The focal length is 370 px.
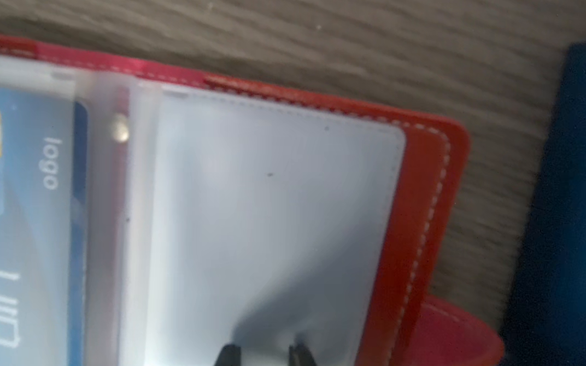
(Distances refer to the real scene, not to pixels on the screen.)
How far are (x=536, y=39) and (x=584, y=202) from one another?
32mm

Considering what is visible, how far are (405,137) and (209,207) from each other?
0.144 feet

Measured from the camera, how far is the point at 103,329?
0.09 metres

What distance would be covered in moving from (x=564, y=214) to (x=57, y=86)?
0.11m

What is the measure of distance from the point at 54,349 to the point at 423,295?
87mm

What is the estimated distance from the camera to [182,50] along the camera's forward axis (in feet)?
0.28

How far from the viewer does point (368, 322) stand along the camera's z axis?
0.285 feet

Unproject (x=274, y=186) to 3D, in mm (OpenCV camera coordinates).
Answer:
(-4, 0, 79)

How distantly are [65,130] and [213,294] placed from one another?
47mm

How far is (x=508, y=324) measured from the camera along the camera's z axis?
9.5cm

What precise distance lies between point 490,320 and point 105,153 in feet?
0.32

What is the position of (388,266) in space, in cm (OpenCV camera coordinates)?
(2.1, 1.7, 8.4)

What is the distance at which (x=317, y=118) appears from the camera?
75 millimetres

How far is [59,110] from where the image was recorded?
0.07 m

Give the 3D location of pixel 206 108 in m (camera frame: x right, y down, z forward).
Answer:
(-0.018, -0.015, 0.075)

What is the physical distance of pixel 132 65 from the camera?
8.4 centimetres

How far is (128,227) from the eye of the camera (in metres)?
0.08

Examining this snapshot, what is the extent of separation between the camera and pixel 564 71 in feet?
0.26
